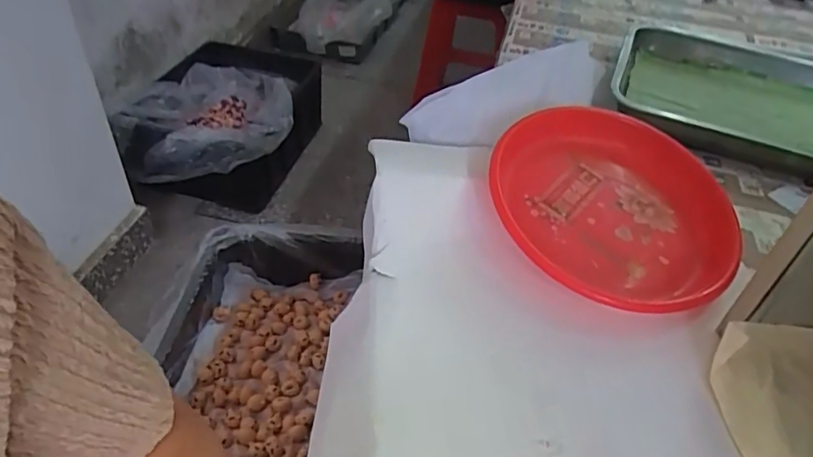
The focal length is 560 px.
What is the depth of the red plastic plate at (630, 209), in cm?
53.7
